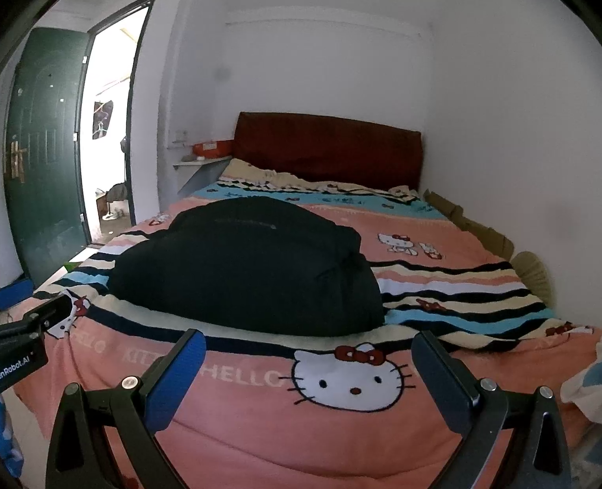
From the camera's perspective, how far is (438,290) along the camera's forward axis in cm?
55.0

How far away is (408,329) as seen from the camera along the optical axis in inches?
14.82

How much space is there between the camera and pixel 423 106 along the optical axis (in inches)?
62.37

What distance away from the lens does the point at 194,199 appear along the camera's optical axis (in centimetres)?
121.8

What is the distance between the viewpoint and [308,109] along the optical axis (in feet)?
5.593

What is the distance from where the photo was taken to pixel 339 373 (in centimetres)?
28.0

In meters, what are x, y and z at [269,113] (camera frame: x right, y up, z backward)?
(-0.248, 1.025, -1.691)

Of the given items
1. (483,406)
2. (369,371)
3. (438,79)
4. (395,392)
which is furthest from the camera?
(438,79)

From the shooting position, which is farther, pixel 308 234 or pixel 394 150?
pixel 394 150

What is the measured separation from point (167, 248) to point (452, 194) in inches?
57.19

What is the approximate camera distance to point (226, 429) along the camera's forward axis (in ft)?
0.616

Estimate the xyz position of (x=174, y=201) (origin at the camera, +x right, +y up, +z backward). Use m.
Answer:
(-0.904, 0.321, -1.555)

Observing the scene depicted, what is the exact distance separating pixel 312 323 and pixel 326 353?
0.169 feet

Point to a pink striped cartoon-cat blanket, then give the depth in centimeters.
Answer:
(264,410), 21.6 centimeters

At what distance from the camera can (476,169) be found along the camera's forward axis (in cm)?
96.2

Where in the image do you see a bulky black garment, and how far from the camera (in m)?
[249,264], 0.373 m

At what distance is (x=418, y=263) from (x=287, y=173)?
4.082 feet

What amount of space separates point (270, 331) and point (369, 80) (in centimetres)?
197.2

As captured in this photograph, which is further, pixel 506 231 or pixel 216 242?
pixel 506 231
